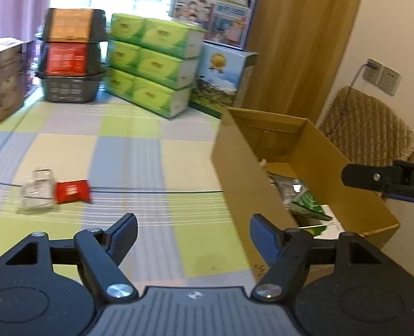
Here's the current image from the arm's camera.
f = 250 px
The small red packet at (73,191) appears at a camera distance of 14.8 inches.
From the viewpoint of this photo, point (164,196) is 17.7 inches away.
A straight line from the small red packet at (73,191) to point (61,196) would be 0.8 inches long.
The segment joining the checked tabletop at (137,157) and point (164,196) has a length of 4.8 inches.
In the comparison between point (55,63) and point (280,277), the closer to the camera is point (280,277).
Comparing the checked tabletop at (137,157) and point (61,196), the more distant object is the checked tabletop at (137,157).
